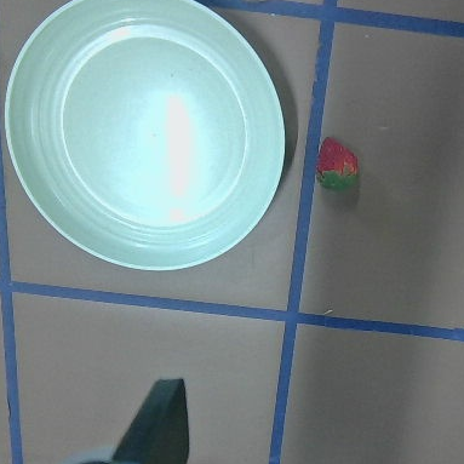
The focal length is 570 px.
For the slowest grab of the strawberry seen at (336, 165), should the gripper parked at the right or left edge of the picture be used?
left
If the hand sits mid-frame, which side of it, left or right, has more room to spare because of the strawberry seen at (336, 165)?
left
